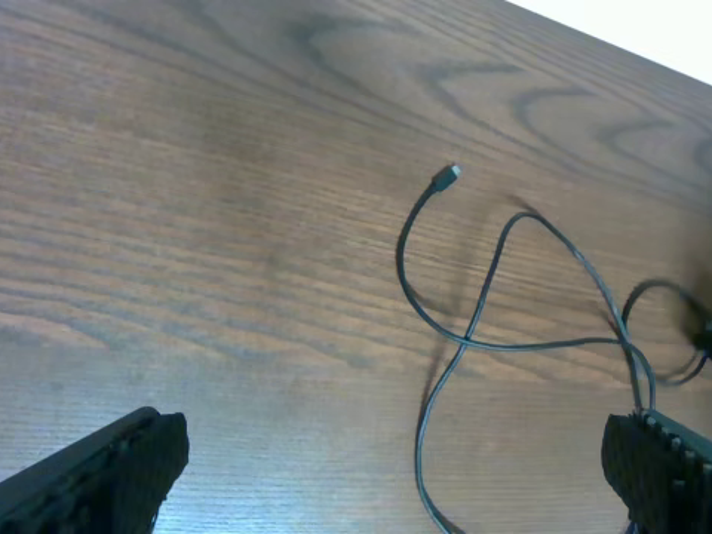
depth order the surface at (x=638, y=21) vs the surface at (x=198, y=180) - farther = The surface at (x=638, y=21)
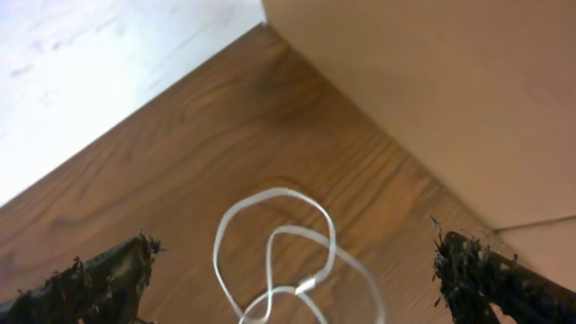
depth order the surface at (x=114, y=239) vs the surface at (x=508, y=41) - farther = The surface at (x=114, y=239)
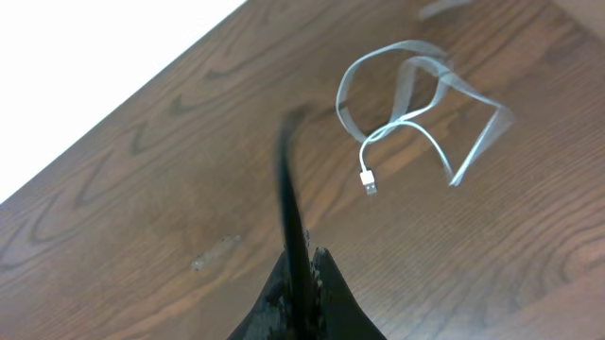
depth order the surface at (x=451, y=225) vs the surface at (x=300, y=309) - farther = The surface at (x=451, y=225)
